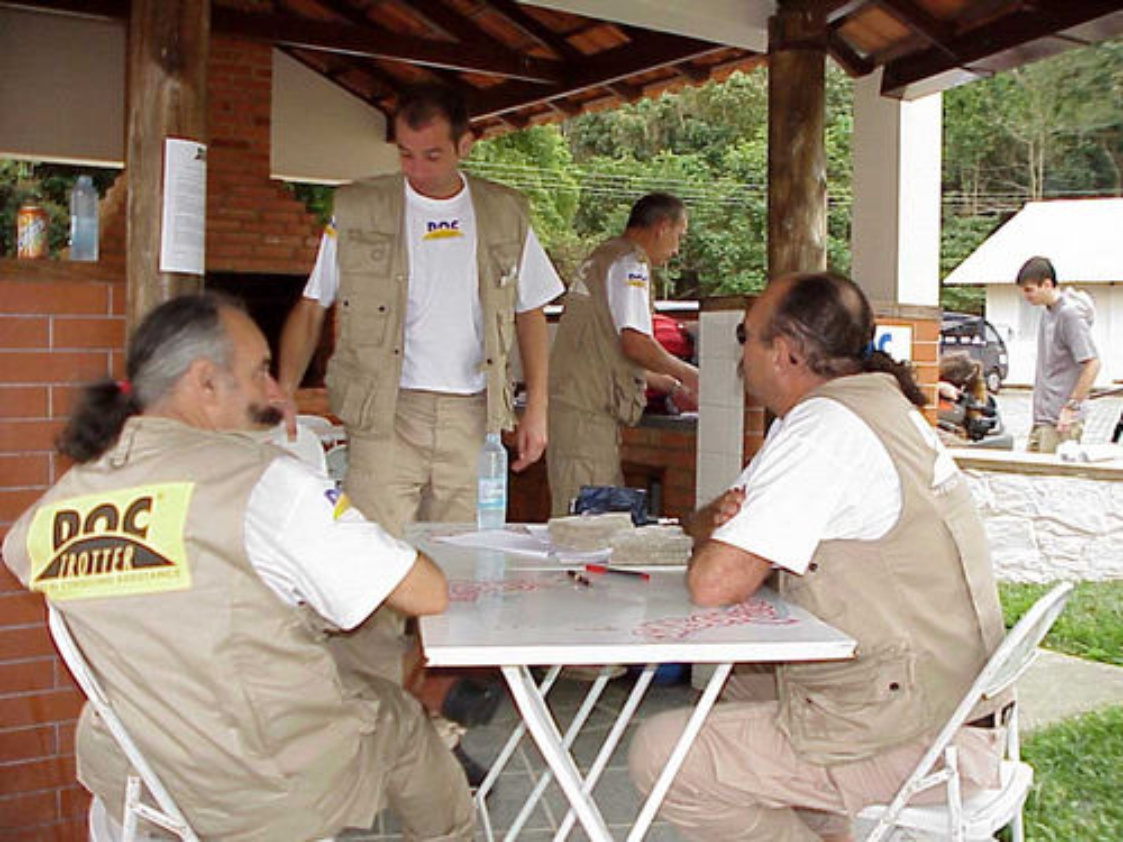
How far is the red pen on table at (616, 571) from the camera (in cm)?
240.6
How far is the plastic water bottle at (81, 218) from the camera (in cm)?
335.2
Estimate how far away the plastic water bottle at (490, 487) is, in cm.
330.0
